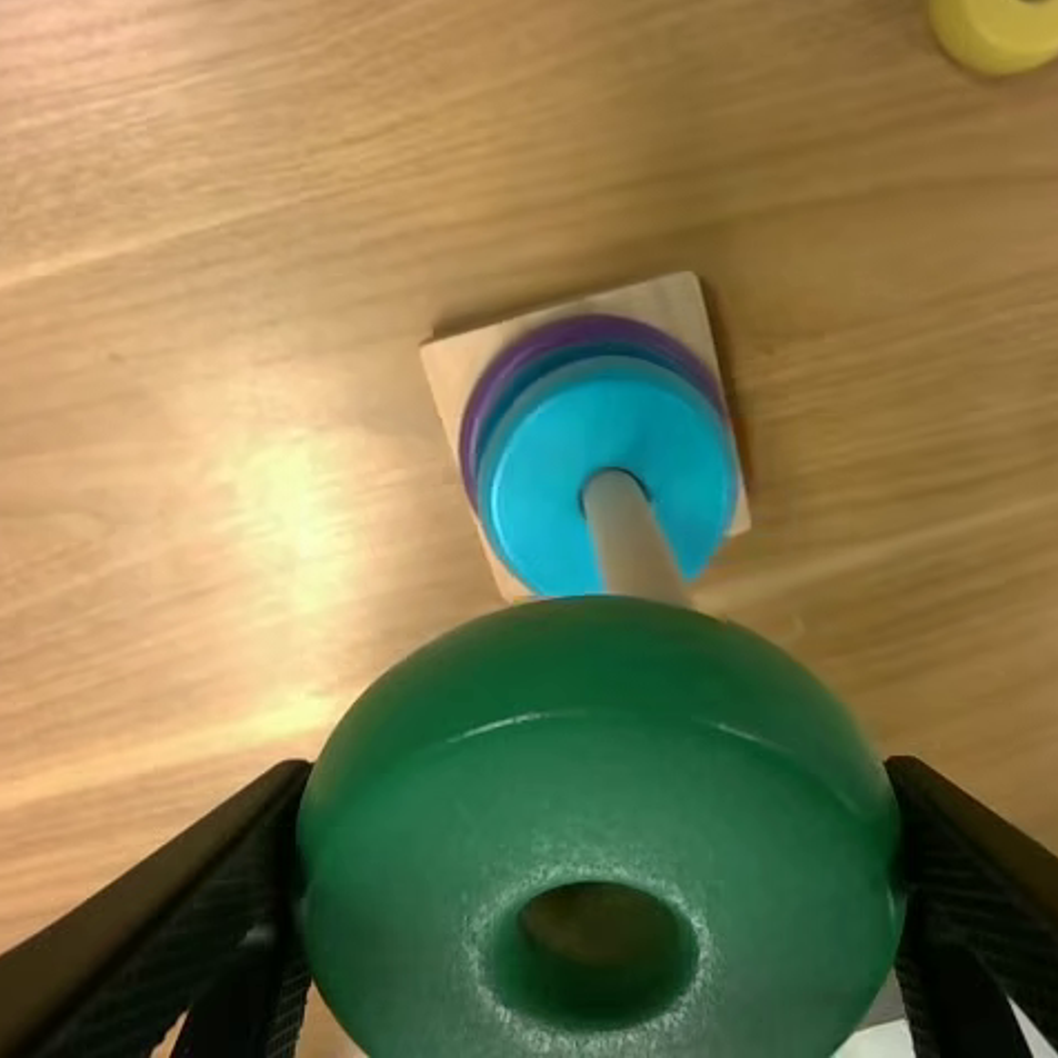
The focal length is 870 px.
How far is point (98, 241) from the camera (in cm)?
25.1
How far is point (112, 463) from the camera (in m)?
0.27
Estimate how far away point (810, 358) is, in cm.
28.0
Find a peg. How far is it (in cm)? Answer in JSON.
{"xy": [634, 536], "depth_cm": 17.0}
